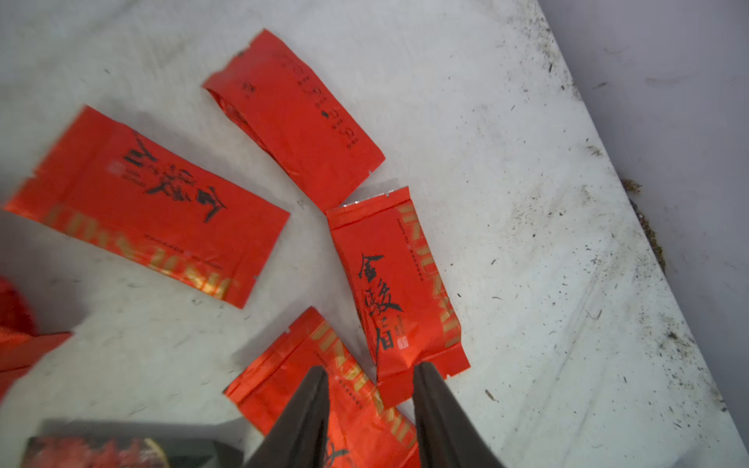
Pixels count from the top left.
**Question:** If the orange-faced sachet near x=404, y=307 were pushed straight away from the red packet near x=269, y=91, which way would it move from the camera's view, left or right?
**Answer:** right

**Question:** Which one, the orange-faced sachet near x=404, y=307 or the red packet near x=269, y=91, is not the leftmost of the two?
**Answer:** the orange-faced sachet

